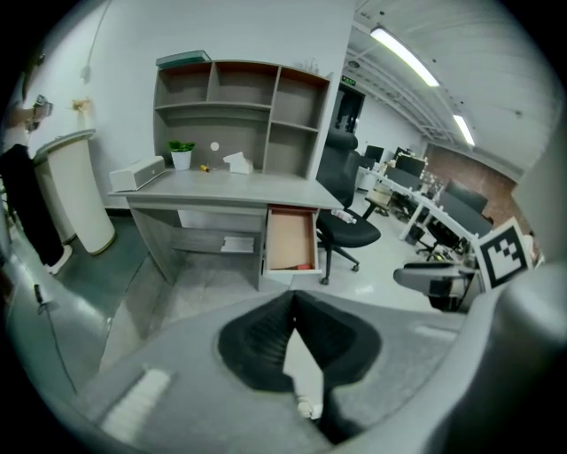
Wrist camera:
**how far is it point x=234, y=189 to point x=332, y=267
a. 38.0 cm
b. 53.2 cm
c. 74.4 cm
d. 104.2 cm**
d

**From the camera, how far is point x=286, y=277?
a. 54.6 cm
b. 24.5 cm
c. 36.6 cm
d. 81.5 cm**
d

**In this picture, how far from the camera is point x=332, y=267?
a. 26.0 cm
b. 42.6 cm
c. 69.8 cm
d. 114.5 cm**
d

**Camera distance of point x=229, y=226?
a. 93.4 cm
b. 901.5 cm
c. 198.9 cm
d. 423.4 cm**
a

